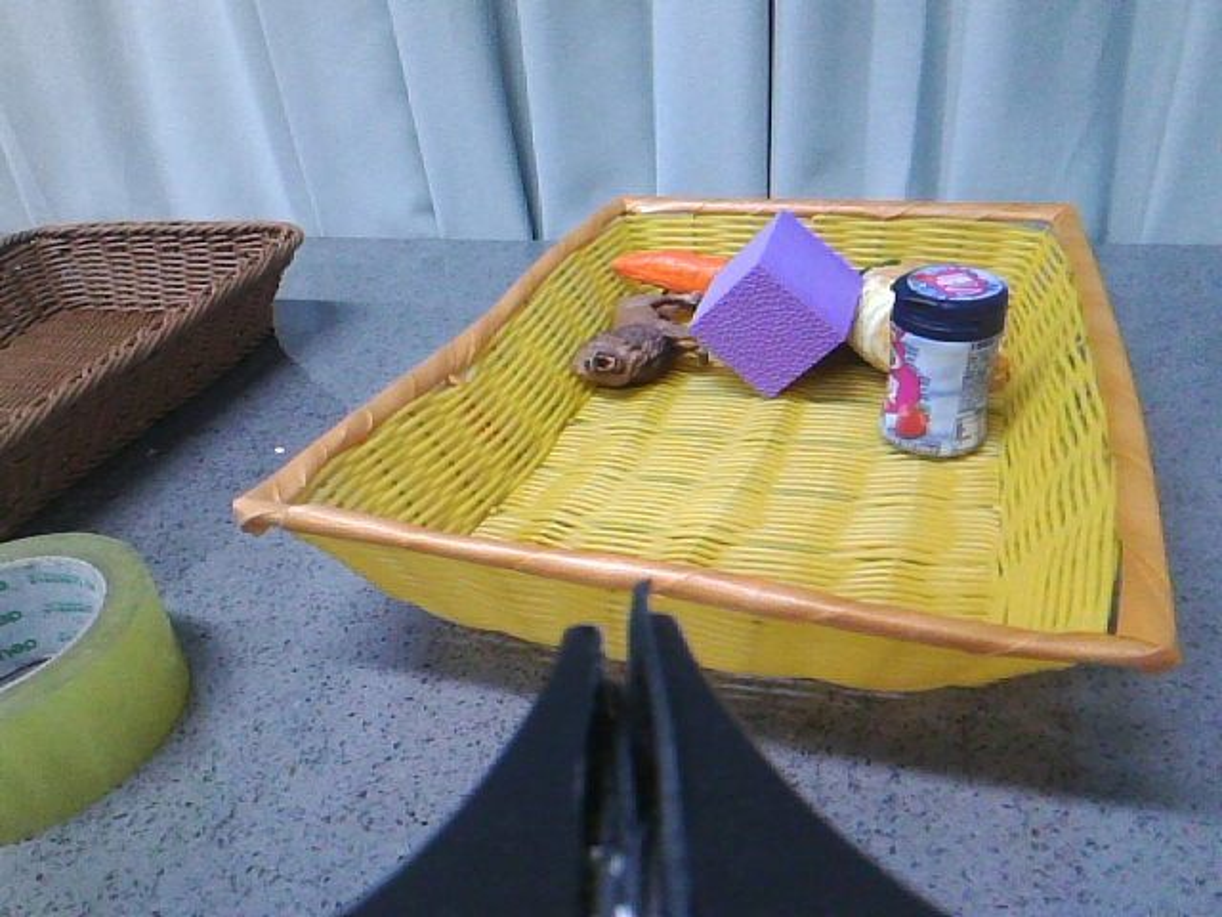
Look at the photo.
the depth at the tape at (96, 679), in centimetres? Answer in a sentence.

Seen from the camera, the tape at (96, 679) lies at a depth of 31.6 cm.

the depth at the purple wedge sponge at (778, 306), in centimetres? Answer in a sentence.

Seen from the camera, the purple wedge sponge at (778, 306) lies at a depth of 46.6 cm.

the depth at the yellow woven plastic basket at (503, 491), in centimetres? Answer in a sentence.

Seen from the camera, the yellow woven plastic basket at (503, 491) lies at a depth of 43.8 cm.

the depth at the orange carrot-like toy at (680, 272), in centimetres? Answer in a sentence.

Seen from the camera, the orange carrot-like toy at (680, 272) lies at a depth of 56.0 cm.

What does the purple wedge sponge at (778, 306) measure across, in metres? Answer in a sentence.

To grasp the purple wedge sponge at (778, 306), the gripper must open about 0.079 m.

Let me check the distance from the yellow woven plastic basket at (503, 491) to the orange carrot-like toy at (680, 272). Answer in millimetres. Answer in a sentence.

distance from the yellow woven plastic basket at (503, 491) to the orange carrot-like toy at (680, 272) is roughly 196 mm

